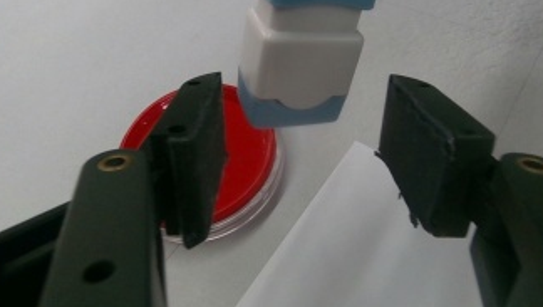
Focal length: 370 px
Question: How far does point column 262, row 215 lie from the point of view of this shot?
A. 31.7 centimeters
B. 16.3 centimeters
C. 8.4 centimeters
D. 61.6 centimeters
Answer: B

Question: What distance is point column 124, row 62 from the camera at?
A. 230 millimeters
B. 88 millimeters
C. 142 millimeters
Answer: A

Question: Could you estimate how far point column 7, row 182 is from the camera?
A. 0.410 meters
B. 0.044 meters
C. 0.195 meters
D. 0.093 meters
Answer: C

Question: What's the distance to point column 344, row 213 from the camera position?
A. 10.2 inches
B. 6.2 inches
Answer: B

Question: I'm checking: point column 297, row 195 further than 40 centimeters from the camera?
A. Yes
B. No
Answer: B

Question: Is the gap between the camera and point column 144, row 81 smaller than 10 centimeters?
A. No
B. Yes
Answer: A

